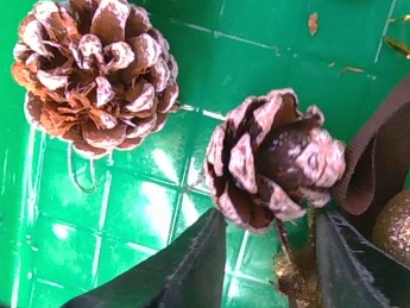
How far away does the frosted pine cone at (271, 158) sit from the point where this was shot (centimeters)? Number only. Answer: 12.4
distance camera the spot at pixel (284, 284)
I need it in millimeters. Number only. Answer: 154
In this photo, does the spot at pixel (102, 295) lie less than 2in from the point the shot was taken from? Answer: no
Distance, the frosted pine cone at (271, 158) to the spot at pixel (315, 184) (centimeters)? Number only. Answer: 1.4
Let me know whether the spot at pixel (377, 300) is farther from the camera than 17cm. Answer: no
